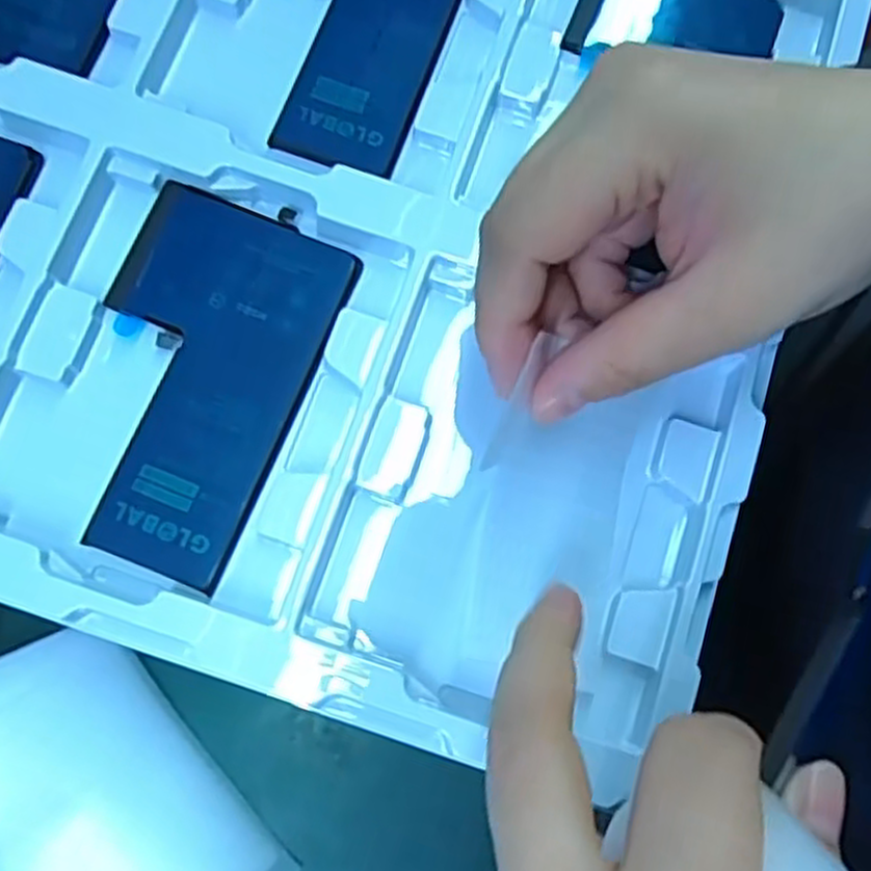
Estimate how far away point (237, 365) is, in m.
0.234
